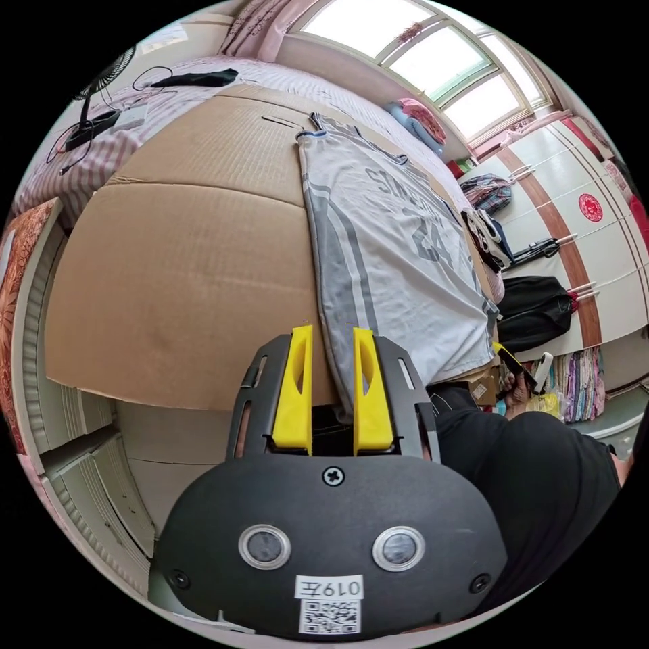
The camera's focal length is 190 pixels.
- Quick one: depth of the surface at (x=411, y=190)?
- 17.1 inches.
- camera to the surface at (x=280, y=172) distance pls
- 9.0 inches.
- how far away is the surface at (x=220, y=280) from the camera in this shot
- 6.4 inches.
- what is distance between the surface at (x=473, y=350) and the surface at (x=411, y=190)
- 18.5 inches.
- Straight-line distance, the surface at (x=441, y=283) to the surface at (x=220, y=280)?
- 15.9 inches.
